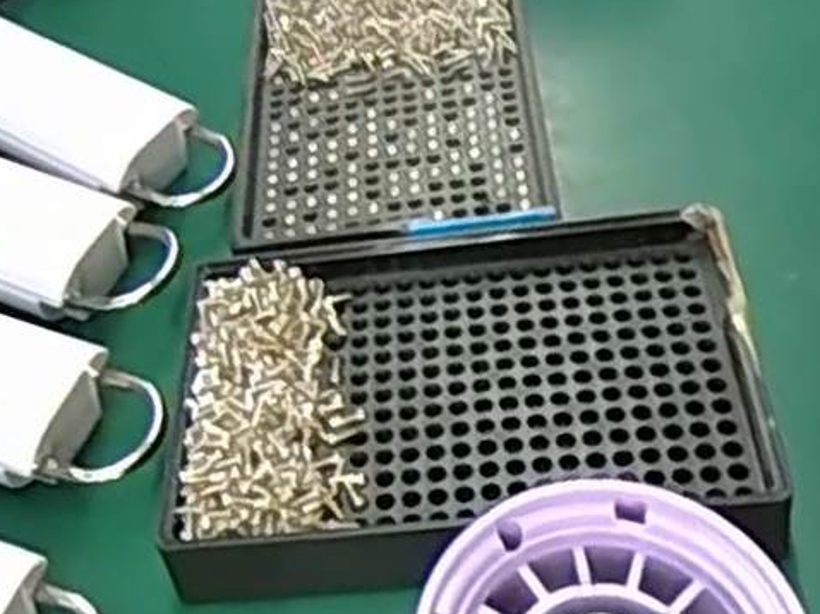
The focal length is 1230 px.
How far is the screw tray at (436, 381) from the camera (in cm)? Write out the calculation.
Endpoints: (166, 475), (778, 428)
Real size ≈ 14.8 cm
Size in pixels = √((778 − 166)² + (475 − 428)²) = 614 px
Distance = focal length × real size ÷ size in pixels = 1230 × 14.8 ÷ 614 = 29.6 cm
